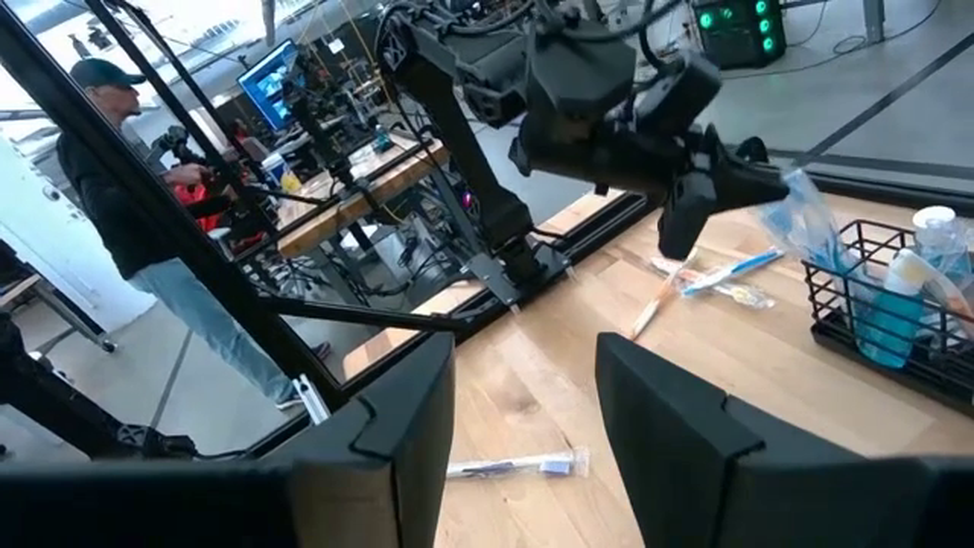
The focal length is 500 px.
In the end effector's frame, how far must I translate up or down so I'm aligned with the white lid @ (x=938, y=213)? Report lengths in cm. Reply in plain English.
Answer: The up/down move of the end effector in its own frame that lines it up with the white lid @ (x=938, y=213) is 3.1 cm down.
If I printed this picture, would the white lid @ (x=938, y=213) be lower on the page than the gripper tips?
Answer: No.
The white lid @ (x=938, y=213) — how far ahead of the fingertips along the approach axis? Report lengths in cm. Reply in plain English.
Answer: The axial distance from the jaws to the white lid @ (x=938, y=213) is 25.2 cm.
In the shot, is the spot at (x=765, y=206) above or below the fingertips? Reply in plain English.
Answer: In the shot, the spot at (x=765, y=206) is above the fingertips.
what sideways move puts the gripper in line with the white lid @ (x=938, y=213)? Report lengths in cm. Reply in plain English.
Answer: The lateral offset of the white lid @ (x=938, y=213) from the gripper fingertips is 31.8 cm to the right.
